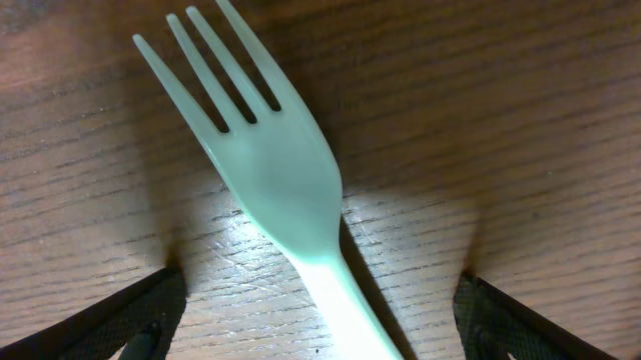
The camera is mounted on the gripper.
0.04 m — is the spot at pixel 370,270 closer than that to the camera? No
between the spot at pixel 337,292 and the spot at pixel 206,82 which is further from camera The spot at pixel 337,292
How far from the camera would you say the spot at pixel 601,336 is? 0.101 m
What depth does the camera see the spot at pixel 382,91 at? 0.069 m
